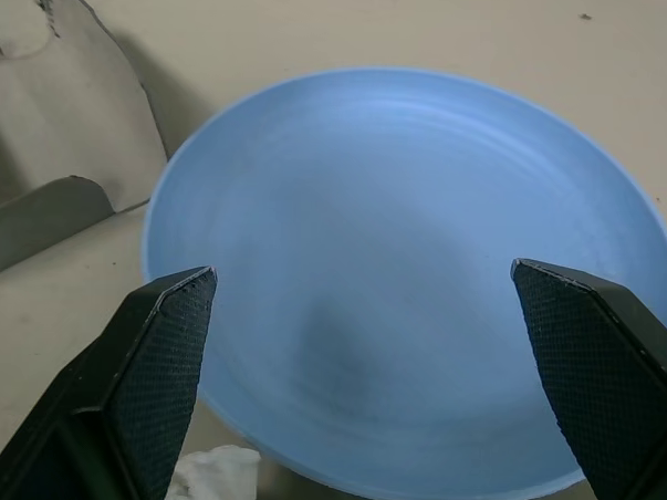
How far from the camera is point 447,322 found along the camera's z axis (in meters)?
0.165

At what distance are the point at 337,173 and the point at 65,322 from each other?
13.1cm

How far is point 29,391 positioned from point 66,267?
51 millimetres

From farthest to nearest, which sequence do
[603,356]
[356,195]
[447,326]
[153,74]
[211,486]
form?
[153,74] > [356,195] > [447,326] > [211,486] > [603,356]

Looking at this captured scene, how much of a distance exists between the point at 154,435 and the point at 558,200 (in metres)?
0.195

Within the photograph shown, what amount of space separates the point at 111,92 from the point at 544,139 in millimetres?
233

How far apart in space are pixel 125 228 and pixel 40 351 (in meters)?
0.059

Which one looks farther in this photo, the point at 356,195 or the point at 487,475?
the point at 356,195

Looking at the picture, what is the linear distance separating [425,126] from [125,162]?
15.1cm

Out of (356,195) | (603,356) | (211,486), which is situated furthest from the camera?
(356,195)

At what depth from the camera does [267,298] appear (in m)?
0.164

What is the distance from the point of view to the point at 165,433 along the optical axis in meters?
0.071

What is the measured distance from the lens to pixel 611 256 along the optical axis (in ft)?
0.588

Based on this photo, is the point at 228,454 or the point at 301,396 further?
the point at 301,396

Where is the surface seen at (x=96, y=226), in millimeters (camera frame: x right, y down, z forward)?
(-103, -10, 188)

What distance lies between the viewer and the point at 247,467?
0.351 feet

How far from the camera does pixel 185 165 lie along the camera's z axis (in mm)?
174

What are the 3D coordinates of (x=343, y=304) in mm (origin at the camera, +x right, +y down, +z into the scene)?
(4, 21, 167)

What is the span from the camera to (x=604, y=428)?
2.72 inches

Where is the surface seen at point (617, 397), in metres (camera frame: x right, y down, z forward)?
(0.043, 0.023, 0.066)

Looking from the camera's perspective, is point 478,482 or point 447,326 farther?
point 447,326

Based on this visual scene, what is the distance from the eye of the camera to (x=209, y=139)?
0.186 meters

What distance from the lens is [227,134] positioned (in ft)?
0.636
